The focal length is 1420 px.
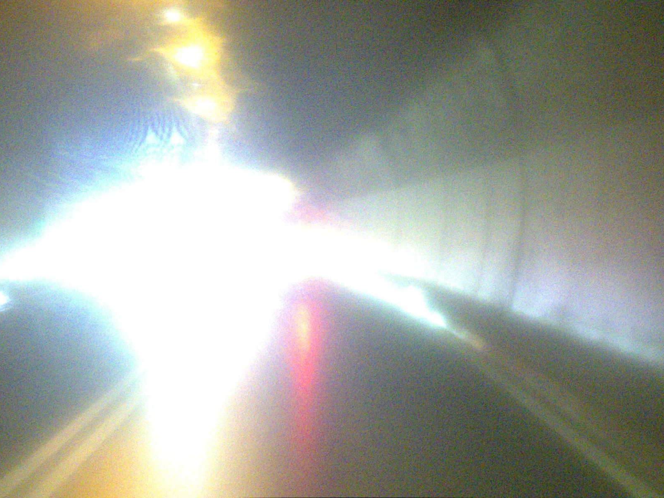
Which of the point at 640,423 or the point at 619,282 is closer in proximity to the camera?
the point at 640,423

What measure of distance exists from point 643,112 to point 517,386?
3765 millimetres

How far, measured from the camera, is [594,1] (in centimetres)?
1650

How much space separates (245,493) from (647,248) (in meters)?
7.91

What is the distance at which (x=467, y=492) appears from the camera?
8.23 metres

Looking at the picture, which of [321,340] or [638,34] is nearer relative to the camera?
[638,34]

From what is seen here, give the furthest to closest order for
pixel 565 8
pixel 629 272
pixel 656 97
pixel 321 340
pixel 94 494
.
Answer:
pixel 321 340 > pixel 565 8 > pixel 629 272 > pixel 656 97 > pixel 94 494

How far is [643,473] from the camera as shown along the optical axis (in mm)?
8635

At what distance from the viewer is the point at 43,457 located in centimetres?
921

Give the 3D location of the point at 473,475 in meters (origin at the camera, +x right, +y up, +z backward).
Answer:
(0.88, -1.40, -8.83)

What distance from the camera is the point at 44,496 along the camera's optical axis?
317 inches

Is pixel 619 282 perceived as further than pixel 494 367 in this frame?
Yes

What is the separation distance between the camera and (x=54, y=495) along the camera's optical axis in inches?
317

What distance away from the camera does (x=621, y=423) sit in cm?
1015

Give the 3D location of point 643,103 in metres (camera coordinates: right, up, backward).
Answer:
(3.40, 1.58, -15.47)

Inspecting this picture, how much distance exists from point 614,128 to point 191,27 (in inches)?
355

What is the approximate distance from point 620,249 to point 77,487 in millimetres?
9296

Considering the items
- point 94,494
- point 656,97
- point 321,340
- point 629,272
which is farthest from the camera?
point 321,340

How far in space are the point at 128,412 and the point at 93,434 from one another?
6.29ft

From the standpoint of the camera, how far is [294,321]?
30.2 metres

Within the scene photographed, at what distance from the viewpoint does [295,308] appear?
30.3 meters

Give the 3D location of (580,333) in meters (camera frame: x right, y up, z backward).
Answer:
(3.11, -1.04, -17.72)

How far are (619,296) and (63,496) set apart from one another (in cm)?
924
